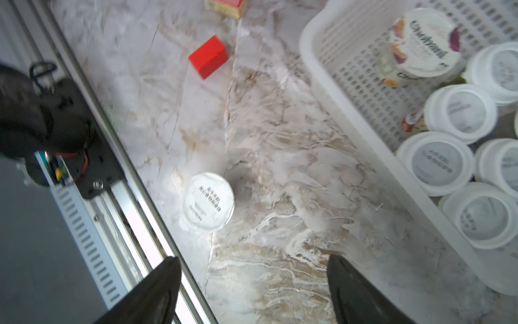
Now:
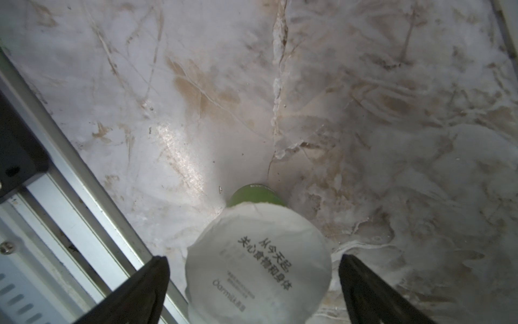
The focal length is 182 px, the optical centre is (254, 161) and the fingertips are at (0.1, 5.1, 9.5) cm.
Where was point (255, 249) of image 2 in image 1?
[205, 192]
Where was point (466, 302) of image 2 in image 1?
[352, 254]
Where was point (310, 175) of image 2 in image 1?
[245, 176]
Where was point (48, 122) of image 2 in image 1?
[126, 158]
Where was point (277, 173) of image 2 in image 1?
[228, 176]
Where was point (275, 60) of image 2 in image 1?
[225, 125]
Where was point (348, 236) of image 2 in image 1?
[270, 210]
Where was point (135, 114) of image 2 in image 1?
[163, 152]
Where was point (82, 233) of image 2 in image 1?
[132, 213]
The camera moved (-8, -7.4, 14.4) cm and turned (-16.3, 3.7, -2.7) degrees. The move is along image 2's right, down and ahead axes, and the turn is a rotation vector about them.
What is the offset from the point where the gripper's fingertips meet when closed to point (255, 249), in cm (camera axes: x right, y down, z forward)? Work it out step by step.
In image 1: (205, 192)
Lens distortion: small
Corrected for the turn = (205, 192) rotated by (16.3, -3.7, 2.7) degrees = (192, 137)
Disparity in y = 137 − 249 = -112 px
Pixels from centre = 137 − 161 = -24 px
Depth = (focal length × move down − pixels from centre × move ahead) / disparity = (182 × (-7.4) − (-24) × 14.4) / (-112) = (-1346.8 − (-345.6)) / (-112) = -1001.2 / (-112) = 8.9 cm
Right of the camera ≈ 0.0 cm
Down from the camera ≈ 4.0 cm
From the fingertips = (right, down, depth) − fingertips = (0.0, 4.0, 8.9) − (0.1, 5.1, 9.5) = (-0.1, -1.1, -0.6) cm
Is that point where the fingertips would close? maybe
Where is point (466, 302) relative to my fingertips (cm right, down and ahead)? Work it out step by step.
In image 1: (352, 254)
Lens distortion: small
Corrected for the turn = (352, 254) rotated by (16.3, -3.7, 2.7) degrees = (326, 197)
Disparity in x = 326 − 466 = -140 px
Pixels from centre = 326 − 254 = 72 px
Depth = (focal length × move right − pixels from centre × move ahead) / disparity = (182 × (-8) − 72 × 14.4) / (-140) = (-1456 − 1036.8) / (-140) = -2492.8 / (-140) = 17.8 cm
Right of the camera ≈ 20.9 cm
Down from the camera ≈ 12.9 cm
From the fingertips = (right, down, depth) − fingertips = (20.9, 12.9, 17.8) − (0.1, 5.1, 9.5) = (20.8, 7.8, 8.3) cm
Is that point where the fingertips would close? no
